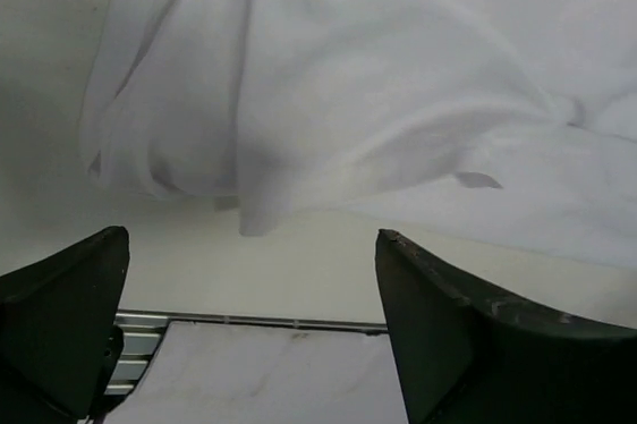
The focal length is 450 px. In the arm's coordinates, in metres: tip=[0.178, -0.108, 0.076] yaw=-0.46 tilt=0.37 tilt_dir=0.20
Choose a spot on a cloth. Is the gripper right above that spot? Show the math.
Cloth: at (424, 67)
Spot straight below the gripper: (209, 134)
Gap right in the picture ≈ 0.104 m
Gap up in the picture ≈ 0.022 m
Picture right, in the arm's axes = (cos(yaw), sin(yaw)) = (cos(-0.46), sin(-0.46)) = (0.896, -0.444)
Picture up, in the arm's axes = (-sin(yaw), cos(yaw)) = (0.444, 0.896)
Move = gap right × picture right + gap up × picture up = 0.104 × (0.896, -0.444) + 0.022 × (0.444, 0.896) = (0.103, -0.026) m
Target = tip + move = (0.178, -0.108) + (0.103, -0.026) = (0.281, -0.134) m
Length of the move = √(0.103² + (-0.026)²) = 0.106 m
Lined up (within 0.02 m)? 0.106 ≥ 0.02, so no
